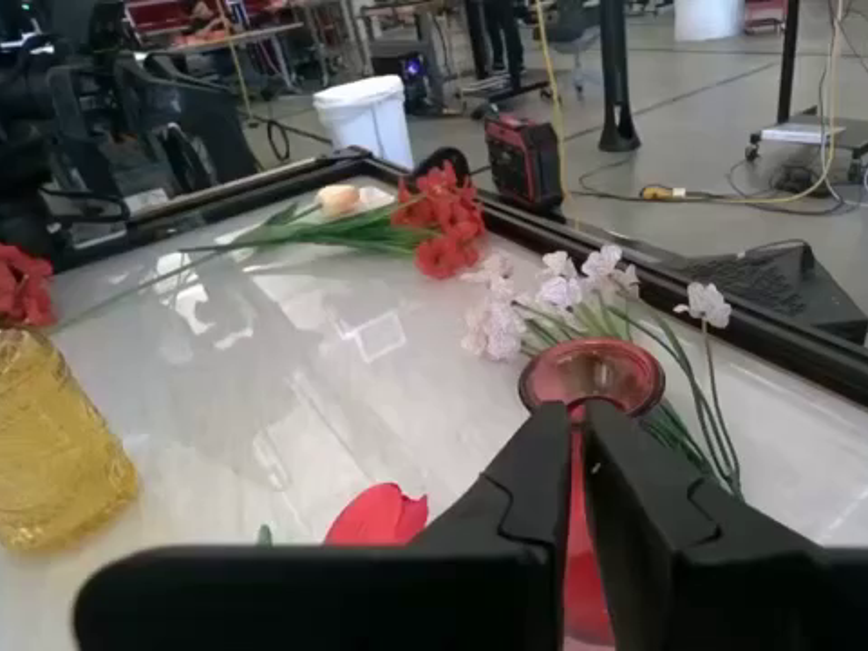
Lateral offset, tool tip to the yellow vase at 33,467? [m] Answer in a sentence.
To be in line with the yellow vase at 33,467, the fingertips should slide 0.232 meters left.
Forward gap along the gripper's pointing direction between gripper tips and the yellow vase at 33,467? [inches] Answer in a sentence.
Only counting the approach direction, the yellow vase at 33,467 is forward of the fingertip plane by 5.0 inches.
